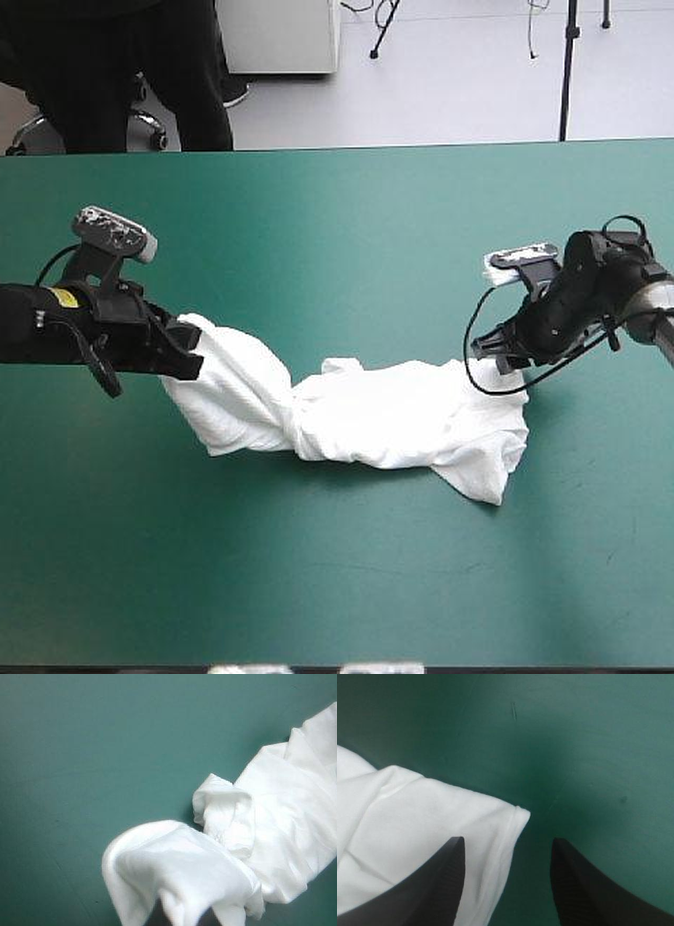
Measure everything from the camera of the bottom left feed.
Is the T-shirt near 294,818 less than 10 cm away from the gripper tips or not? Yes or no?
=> no
